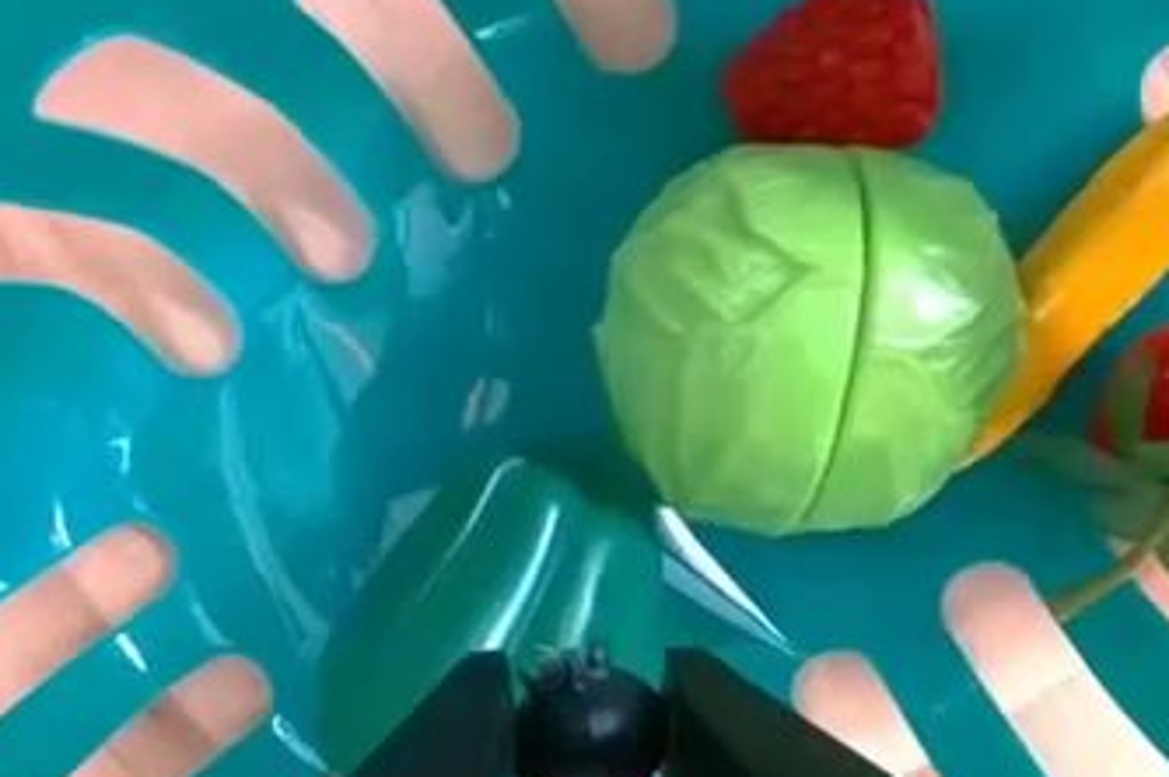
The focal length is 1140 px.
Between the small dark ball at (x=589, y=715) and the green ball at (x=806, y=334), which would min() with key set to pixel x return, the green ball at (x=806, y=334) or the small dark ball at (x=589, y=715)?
The small dark ball
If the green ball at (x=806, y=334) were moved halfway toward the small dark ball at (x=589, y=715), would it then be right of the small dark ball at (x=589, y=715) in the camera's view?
Yes
